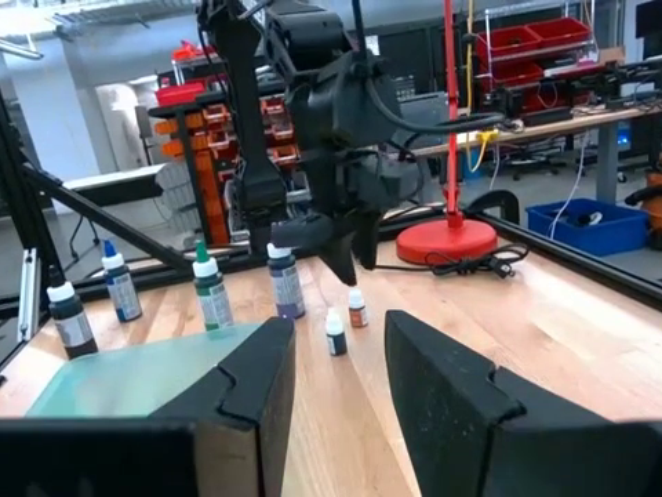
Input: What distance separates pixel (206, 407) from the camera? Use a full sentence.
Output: Along the camera's viewing axis, pixel (206, 407) is 5.9 centimetres out.
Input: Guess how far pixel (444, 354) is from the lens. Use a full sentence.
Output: The camera sees pixel (444, 354) at a depth of 8.1 centimetres.
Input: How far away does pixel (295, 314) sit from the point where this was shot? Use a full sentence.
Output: The z-distance from the camera to pixel (295, 314) is 54.7 centimetres.
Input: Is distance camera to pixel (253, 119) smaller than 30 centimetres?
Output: No
